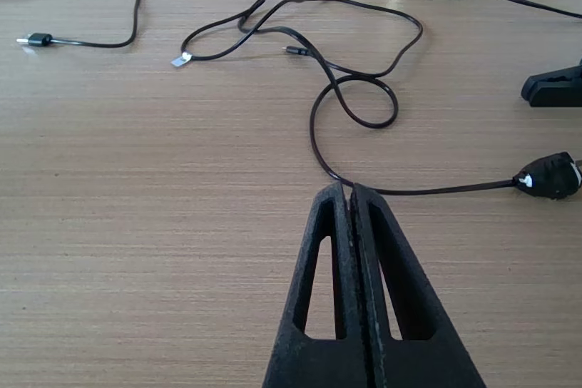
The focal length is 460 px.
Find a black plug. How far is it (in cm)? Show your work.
Pixel: (550, 177)
Endpoints: (521, 190), (580, 166)
Size in pixels = √((580 - 521)² + (190 - 166)²) = 64 px
Physical size ≈ 4.7 cm
Depth = focal length · physical size / size in pixels = 460 · 4.7 / 64 = 33.8 cm
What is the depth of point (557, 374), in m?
0.27
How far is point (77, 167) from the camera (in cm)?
35.6
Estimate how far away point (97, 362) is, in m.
0.27
